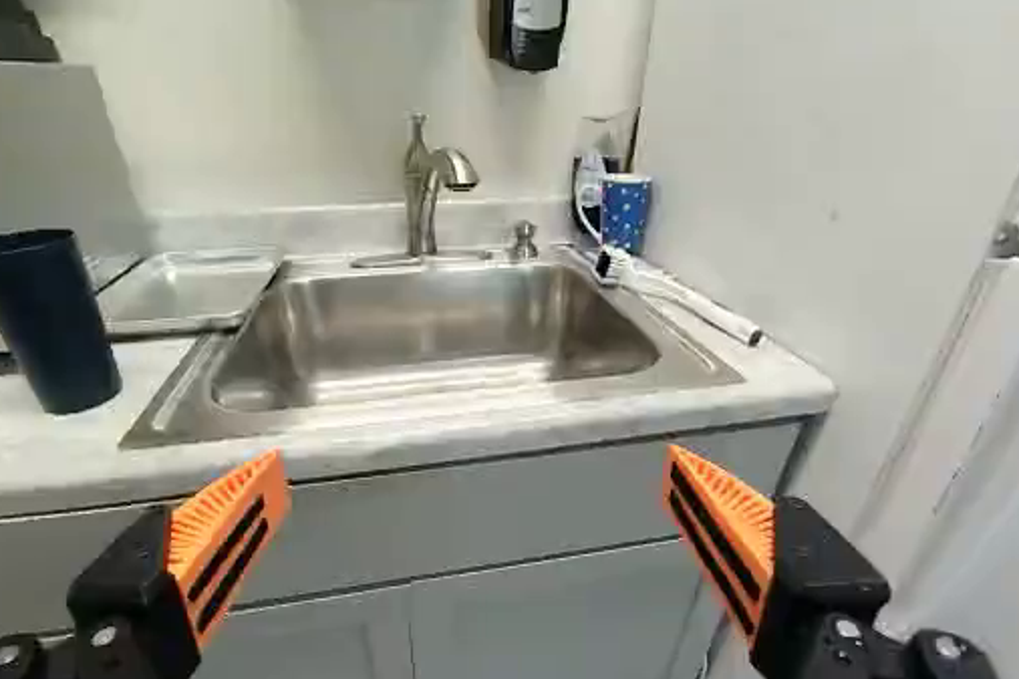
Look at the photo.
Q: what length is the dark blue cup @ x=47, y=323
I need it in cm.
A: 17.4
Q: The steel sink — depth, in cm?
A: 83.1
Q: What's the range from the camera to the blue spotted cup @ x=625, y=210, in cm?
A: 77.7
